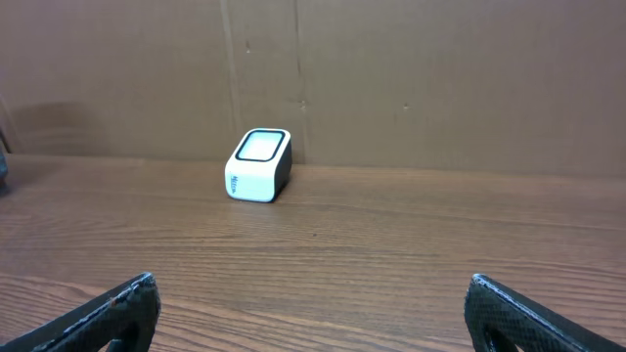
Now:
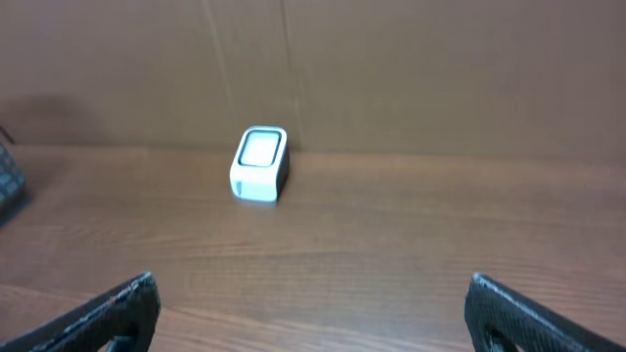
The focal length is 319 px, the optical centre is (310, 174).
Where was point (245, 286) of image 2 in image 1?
[225, 276]
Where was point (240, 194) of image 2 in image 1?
[234, 192]
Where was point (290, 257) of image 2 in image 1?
[282, 250]
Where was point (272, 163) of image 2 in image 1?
[272, 158]
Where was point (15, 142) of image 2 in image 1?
[12, 152]
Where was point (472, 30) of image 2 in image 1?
[481, 32]
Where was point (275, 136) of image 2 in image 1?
[278, 135]
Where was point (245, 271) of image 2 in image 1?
[227, 261]
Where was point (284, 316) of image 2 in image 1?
[268, 307]
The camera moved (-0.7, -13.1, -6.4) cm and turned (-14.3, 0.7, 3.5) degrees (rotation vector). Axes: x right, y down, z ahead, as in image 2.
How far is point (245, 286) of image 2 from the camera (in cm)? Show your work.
In image 1: (225, 276)
Lens distortion: small
Corrected for the turn = (225, 276) rotated by (14.3, -0.7, -3.5) degrees = (229, 198)
Shift in y = 198 - 286 = -88 px
Pixels from centre = 198 - 174 = 24 px
Depth = (focal length × move down - pixels from centre × move ahead) / shift = (319 × (-13.1) - 24 × (-6.4)) / (-88) = (-4178.9 - (-153.6)) / (-88) = -4025.3 / (-88) = 45.7 cm
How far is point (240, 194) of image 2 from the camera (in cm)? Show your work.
In image 1: (234, 192)
Lens distortion: small
Corrected for the turn = (234, 192) rotated by (14.3, -0.7, -3.5) degrees = (227, 116)
Shift in y = 116 - 194 = -78 px
Pixels from centre = 116 - 174 = -58 px
Depth = (focal length × move down - pixels from centre × move ahead) / shift = (319 × (-13.1) - (-58) × (-6.4)) / (-78) = (-4178.9 - 371.2) / (-78) = -4550.1 / (-78) = 58.3 cm
